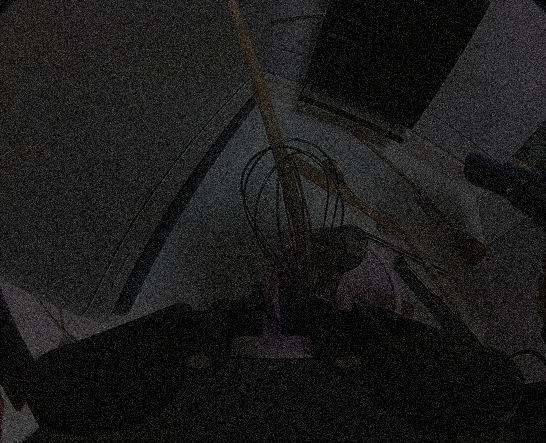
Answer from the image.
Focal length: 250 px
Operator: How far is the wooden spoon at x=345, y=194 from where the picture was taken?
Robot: 30.7 cm
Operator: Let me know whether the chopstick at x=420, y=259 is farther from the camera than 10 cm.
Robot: Yes
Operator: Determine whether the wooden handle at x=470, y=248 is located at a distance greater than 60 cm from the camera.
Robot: No
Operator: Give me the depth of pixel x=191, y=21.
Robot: 12.1 cm
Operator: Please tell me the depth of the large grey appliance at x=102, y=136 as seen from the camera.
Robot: 10.6 cm
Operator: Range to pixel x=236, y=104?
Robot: 29.5 cm
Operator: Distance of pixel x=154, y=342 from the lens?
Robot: 6.3 cm
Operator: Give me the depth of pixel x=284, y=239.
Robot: 26.4 cm
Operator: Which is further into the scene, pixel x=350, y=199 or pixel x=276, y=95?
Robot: Pixel x=276, y=95
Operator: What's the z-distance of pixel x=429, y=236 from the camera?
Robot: 30.6 cm
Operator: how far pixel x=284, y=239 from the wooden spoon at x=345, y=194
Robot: 10.2 cm
